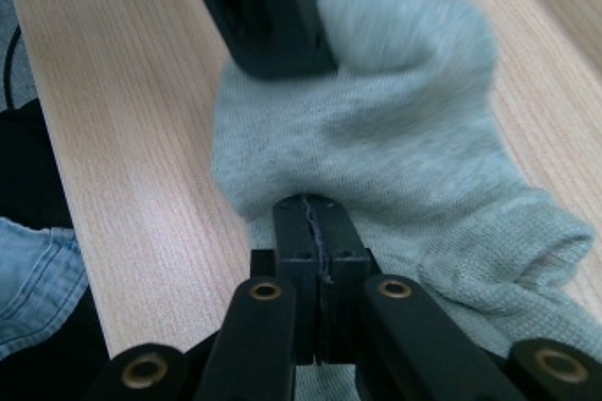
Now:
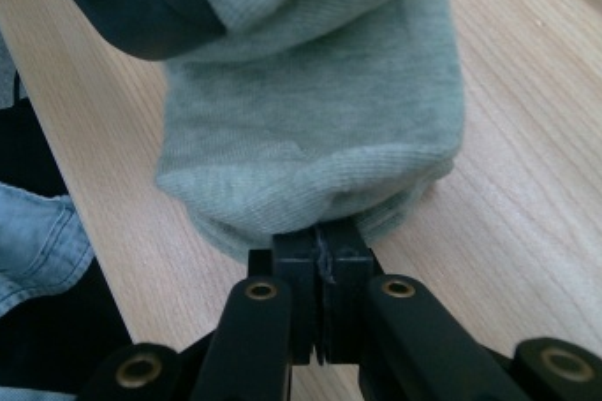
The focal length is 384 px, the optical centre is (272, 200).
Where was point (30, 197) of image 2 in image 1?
[14, 228]
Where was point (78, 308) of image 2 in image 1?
[61, 362]
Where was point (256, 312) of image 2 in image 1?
on the gripper
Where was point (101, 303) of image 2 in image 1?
[86, 356]
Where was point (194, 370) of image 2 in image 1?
on the gripper
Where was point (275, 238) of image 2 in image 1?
on the gripper
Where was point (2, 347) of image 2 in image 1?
out of view
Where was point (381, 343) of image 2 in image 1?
on the gripper
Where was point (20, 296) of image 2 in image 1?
out of view
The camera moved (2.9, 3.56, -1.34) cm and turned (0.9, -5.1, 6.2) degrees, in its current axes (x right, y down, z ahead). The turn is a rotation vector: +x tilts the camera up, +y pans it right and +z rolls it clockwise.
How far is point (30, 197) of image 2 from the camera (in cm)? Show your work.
Match in image 1: (14, 228)
Lens distortion: small
Without the rotation = (14, 228) rotated by (-0.9, 5.1, -6.2) degrees = (65, 257)
Parallax in y = 257 - 197 = 60 px
Pixels from centre = 257 - 200 = 57 px
Depth = (focal length × move down - pixels from centre × move ahead) / parallax = (384 × 3.56 - 57 × (-1.34)) / 60 = (1367.04 - (-76.38)) / 60 = 1443.42 / 60 = 24.1 cm
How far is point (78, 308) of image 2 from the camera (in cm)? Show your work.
Match in image 1: (61, 362)
Lens distortion: small
Without the rotation = (61, 362) rotated by (-0.9, 5.1, -6.2) degrees = (120, 382)
Parallax in y = 382 - 308 = 74 px
Pixels from centre = 382 - 200 = 182 px
Depth = (focal length × move down - pixels from centre × move ahead) / parallax = (384 × 3.56 - 182 × (-1.34)) / 74 = (1367.04 - (-243.88)) / 74 = 1610.92 / 74 = 21.8 cm
